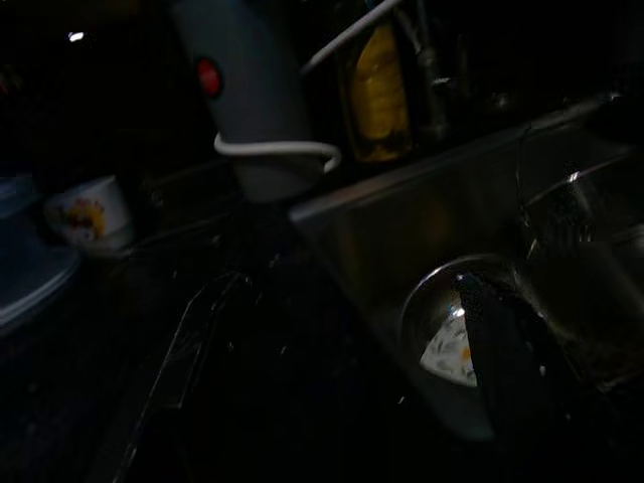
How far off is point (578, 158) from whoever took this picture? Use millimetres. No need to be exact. 557
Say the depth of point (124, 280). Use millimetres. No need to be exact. 404
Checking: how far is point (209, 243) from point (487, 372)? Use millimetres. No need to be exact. 380
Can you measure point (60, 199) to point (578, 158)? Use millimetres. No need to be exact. 655
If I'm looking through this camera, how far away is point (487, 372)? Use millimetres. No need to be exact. 87
